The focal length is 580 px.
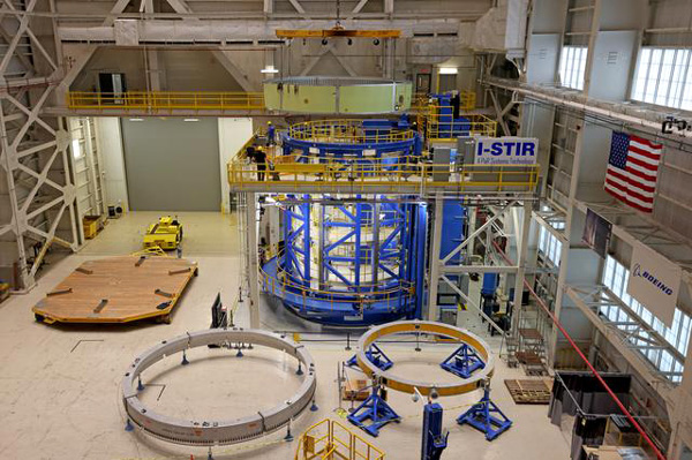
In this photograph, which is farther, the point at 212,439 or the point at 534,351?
the point at 534,351

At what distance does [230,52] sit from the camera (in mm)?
27141

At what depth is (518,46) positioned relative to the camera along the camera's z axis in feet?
64.4

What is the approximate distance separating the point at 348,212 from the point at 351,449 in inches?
347

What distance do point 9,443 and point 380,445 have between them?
29.5ft

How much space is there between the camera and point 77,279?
74.6ft

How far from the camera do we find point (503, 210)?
713 inches

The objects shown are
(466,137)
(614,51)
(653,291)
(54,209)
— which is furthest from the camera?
(54,209)

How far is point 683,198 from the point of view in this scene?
13047mm

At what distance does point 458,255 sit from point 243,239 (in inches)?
412

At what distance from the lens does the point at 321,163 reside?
63.9 ft

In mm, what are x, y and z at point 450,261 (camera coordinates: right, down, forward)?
(3633, 1084, 20234)

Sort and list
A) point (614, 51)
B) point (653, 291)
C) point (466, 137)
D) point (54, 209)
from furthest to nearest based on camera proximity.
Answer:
point (54, 209) > point (466, 137) > point (614, 51) > point (653, 291)

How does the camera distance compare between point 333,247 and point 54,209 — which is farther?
point 54,209

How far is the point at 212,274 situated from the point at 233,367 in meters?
7.93

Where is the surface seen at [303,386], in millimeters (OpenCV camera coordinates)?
(-1094, 4074, 15102)

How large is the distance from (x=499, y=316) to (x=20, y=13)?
21.7m

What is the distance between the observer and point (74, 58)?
26266 millimetres

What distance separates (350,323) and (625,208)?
31.5 feet

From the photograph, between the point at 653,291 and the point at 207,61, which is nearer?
the point at 653,291

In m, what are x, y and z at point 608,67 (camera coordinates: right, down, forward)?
(6.84, -4.24, 15.16)

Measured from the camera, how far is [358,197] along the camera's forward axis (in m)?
18.5

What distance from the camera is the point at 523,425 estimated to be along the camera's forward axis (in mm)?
14953
